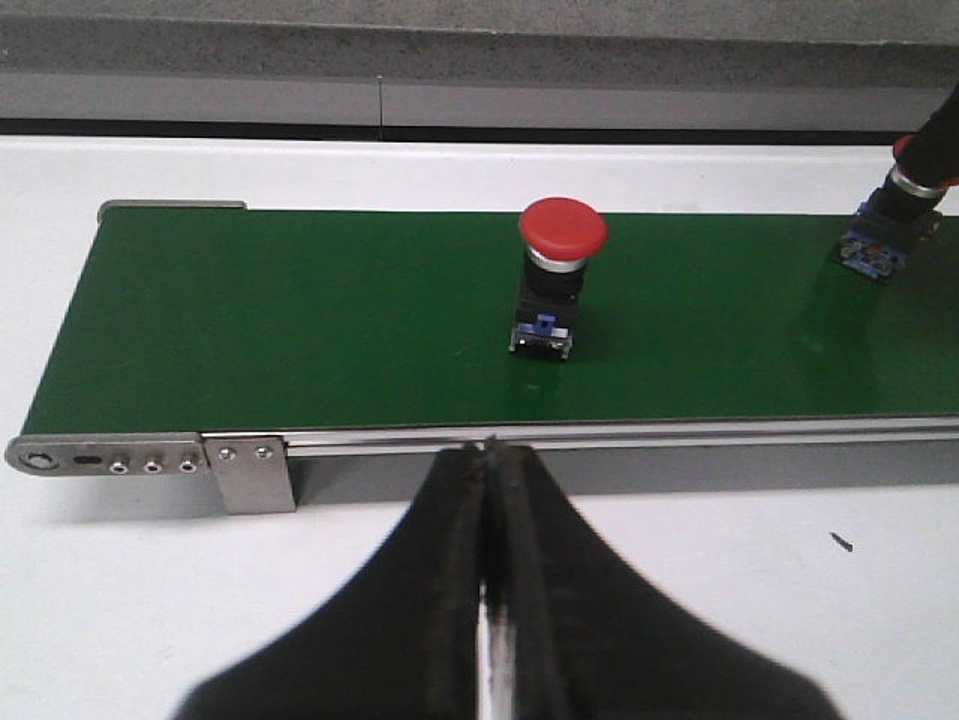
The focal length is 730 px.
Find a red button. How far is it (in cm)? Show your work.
Pixel: (561, 228)
Edge pixels: (520, 229), (607, 229)
Size in pixels = 607 - 520 = 87 px
Real size ~ 3.7 cm
Depth = focal length * real size / size in pixels = 730 * 3.7 / 87 = 31.0 cm
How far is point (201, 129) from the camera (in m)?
0.568
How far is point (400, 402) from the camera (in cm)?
33.8
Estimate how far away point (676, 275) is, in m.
0.407
